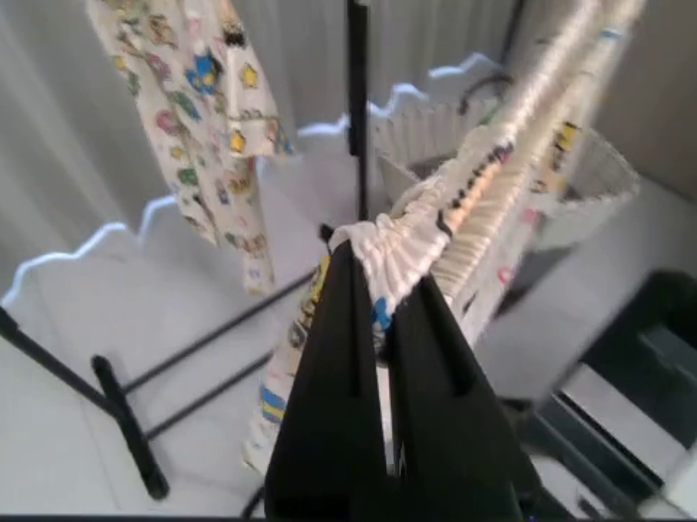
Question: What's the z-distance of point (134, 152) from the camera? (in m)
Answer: 1.32 metres

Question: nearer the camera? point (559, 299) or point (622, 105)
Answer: point (559, 299)

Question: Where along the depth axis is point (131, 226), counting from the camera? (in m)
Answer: 1.41 metres

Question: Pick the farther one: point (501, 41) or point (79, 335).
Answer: point (501, 41)

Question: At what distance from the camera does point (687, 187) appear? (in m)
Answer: 1.45 metres

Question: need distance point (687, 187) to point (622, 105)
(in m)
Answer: 0.32 metres

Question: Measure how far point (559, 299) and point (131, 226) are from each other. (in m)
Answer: 1.25 metres

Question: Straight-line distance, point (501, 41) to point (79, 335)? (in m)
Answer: 1.80 metres

